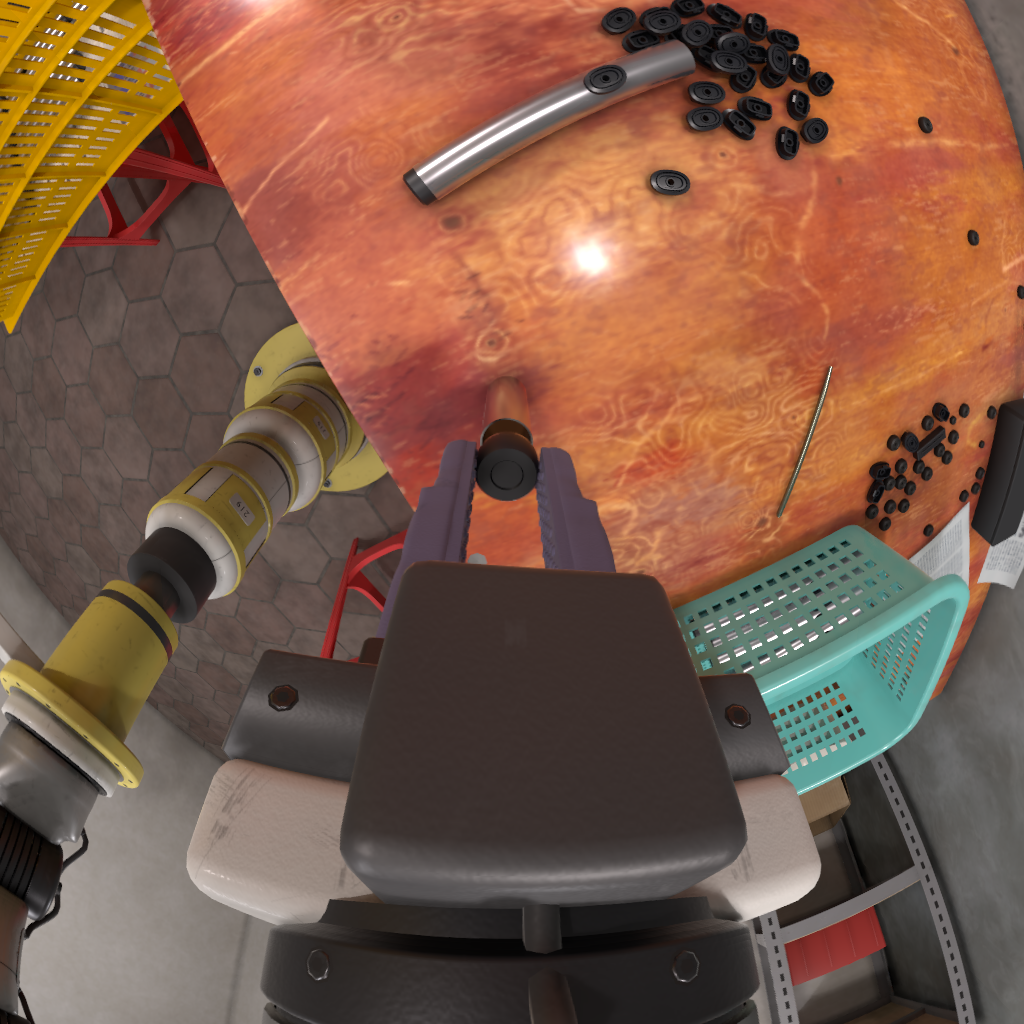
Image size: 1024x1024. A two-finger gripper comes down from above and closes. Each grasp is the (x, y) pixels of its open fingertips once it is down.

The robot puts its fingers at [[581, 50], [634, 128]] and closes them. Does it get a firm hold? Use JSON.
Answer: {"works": true}

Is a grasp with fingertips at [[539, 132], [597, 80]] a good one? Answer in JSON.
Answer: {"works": false, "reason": "too_narrow"}

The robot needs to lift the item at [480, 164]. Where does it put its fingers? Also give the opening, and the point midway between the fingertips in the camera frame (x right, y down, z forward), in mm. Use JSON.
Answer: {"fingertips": [[527, 83], [575, 146]], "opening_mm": 44, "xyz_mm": [20, -197, 161]}

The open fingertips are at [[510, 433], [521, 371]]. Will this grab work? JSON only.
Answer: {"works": true}

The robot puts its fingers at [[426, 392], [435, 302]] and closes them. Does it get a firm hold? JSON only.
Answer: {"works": false, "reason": "misses"}

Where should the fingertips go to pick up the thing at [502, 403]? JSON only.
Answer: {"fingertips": [[504, 430], [512, 372]]}

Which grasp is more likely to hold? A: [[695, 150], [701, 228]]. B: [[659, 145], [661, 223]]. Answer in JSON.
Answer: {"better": "B", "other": "slips"}

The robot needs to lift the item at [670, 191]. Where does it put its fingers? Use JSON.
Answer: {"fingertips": [[663, 153], [670, 215]]}

